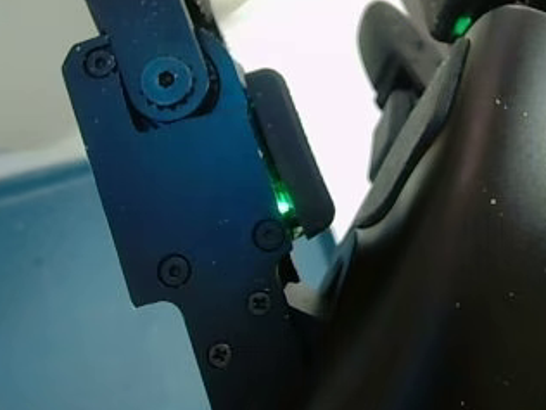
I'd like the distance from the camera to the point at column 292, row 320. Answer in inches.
2.8 in
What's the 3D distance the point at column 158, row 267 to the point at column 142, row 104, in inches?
0.9 in
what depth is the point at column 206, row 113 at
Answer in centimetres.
7.2 cm
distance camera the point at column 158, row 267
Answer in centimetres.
7.3 cm
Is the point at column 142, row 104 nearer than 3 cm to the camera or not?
no
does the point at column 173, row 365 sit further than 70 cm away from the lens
no
